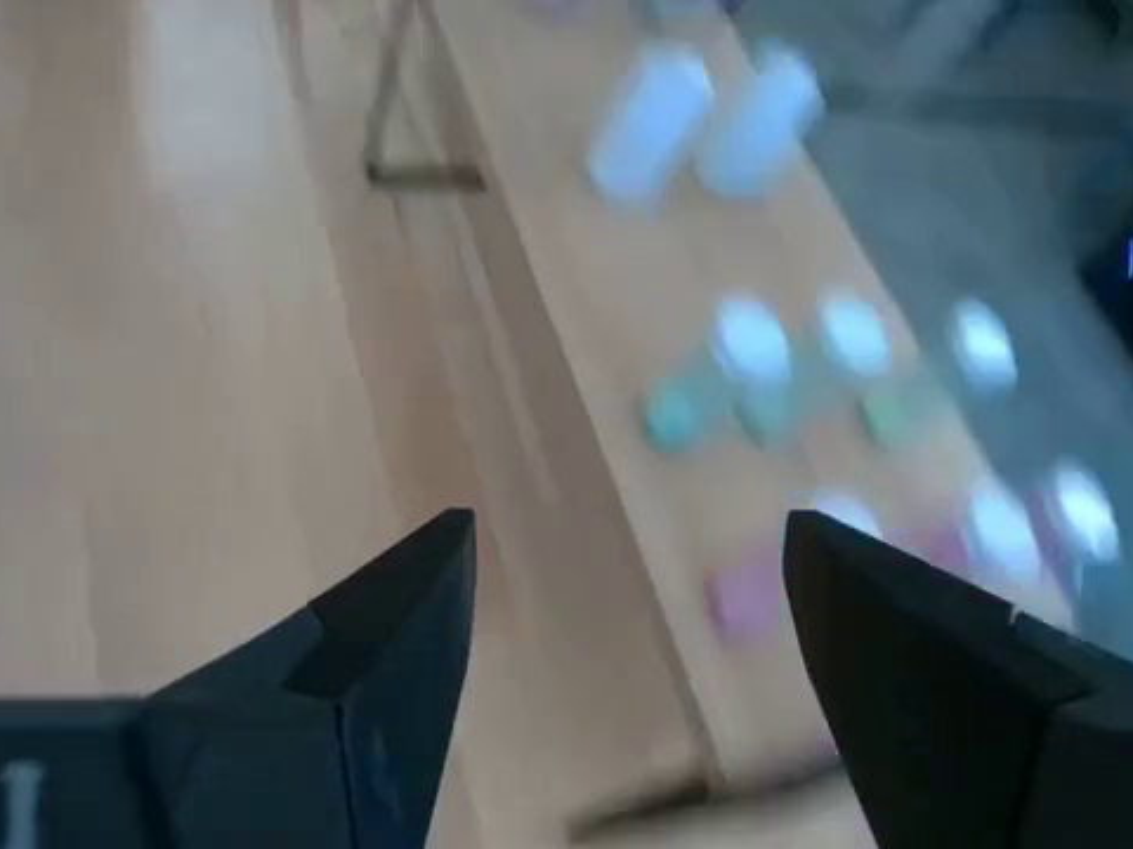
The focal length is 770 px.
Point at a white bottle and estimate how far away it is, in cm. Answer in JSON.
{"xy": [664, 97], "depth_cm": 30.7}
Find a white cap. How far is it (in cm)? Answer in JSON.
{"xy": [860, 350], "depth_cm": 26.5}
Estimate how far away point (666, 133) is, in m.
0.320
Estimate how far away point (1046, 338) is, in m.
2.240
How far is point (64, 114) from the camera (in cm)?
44.2
